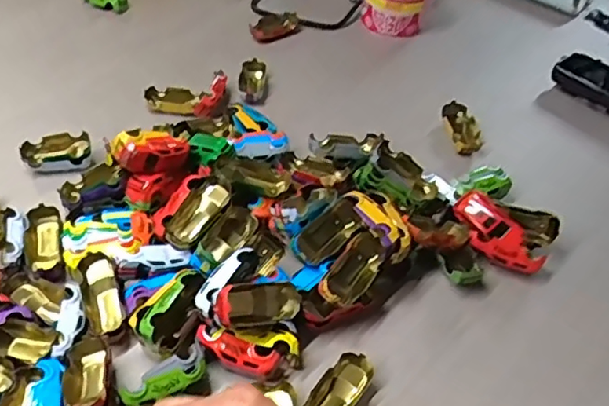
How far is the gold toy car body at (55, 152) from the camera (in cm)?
55.3
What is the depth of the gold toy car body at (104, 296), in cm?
44.0
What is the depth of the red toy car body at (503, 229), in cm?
47.8
